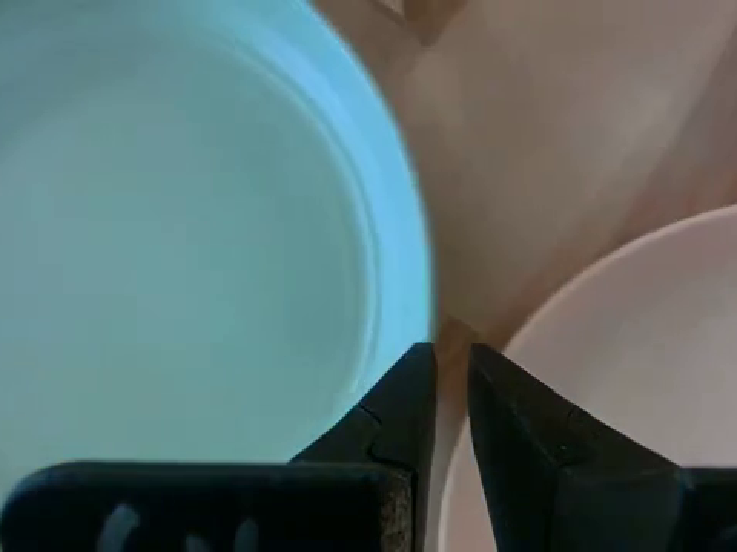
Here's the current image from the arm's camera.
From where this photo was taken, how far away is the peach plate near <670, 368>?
13.7 centimeters
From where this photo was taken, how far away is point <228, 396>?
16.3 centimeters
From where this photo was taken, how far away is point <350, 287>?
15.1 centimeters
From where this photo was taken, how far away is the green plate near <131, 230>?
16.6 centimeters
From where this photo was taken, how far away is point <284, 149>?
15.3 centimeters
